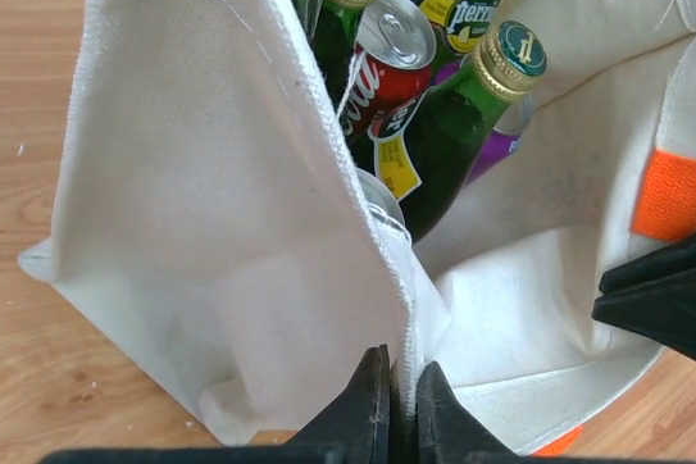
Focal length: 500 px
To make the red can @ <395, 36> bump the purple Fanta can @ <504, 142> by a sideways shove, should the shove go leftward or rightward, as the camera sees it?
Rightward.

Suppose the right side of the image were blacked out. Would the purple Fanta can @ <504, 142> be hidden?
Yes.

